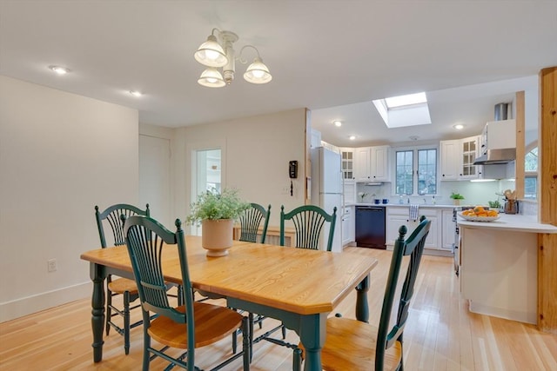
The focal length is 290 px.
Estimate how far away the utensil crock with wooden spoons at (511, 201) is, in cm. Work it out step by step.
Opposite edges: (510, 189), (511, 214)
Real size ≈ 31.5 cm
Apparent size = sqrt((511 - 510)^2 + (214 - 189)^2) = 25 px
Distance from the camera = focal length * real size / apparent size = 290 * 31.5 / 25 = 365.4 cm
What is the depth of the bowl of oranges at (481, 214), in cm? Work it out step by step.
Opposite edges: (460, 212), (499, 214)
Real size ≈ 37.5 cm
Apparent size = sqrt((499 - 460)^2 + (214 - 212)^2) = 39 px
Distance from the camera = focal length * real size / apparent size = 290 * 37.5 / 39 = 278.8 cm
